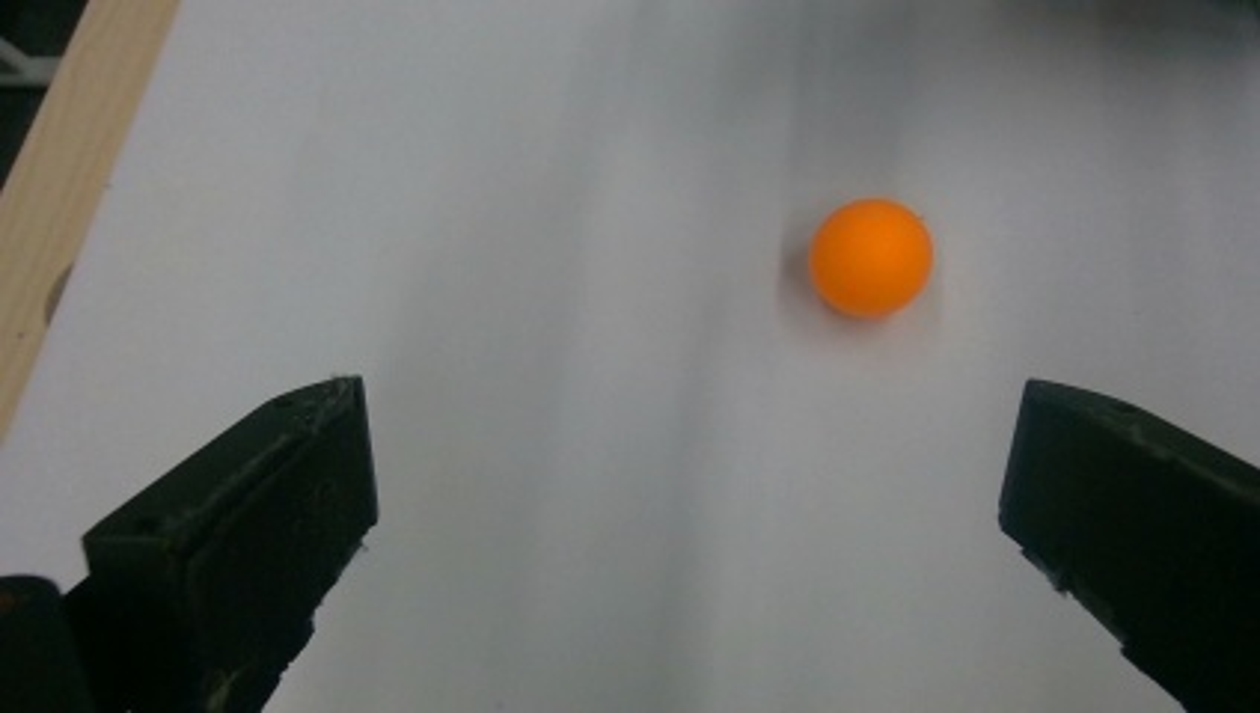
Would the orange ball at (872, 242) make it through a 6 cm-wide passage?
Yep.
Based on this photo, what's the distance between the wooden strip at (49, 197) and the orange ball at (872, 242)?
42.4 cm.
